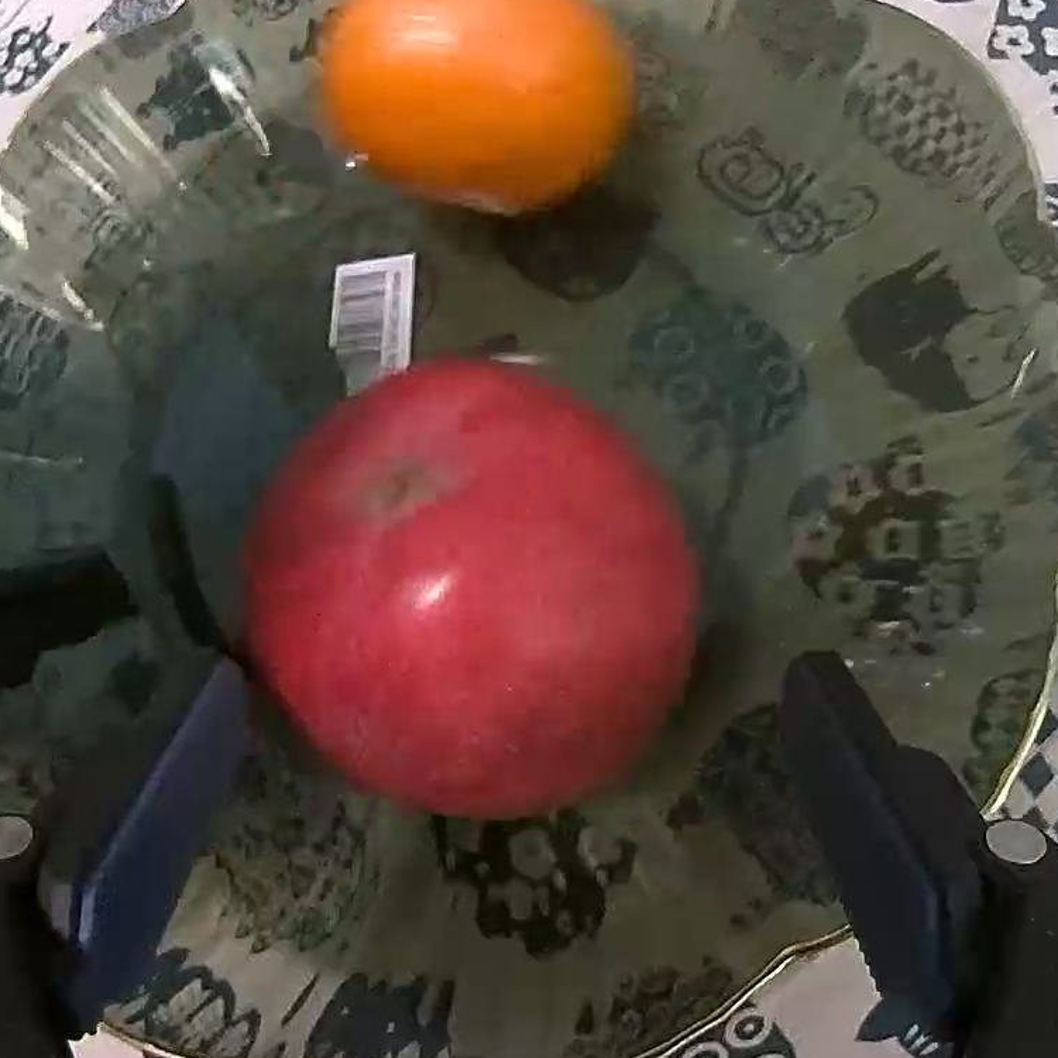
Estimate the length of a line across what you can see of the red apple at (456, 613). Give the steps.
Physical span ≈ 6.3 cm
Edges: (329, 762), (616, 428)
Span in pixels = √((616 − 329)² + (762 − 428)²) = 440 px
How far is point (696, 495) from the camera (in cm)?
17.2
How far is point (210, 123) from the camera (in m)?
0.22
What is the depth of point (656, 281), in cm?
19.3
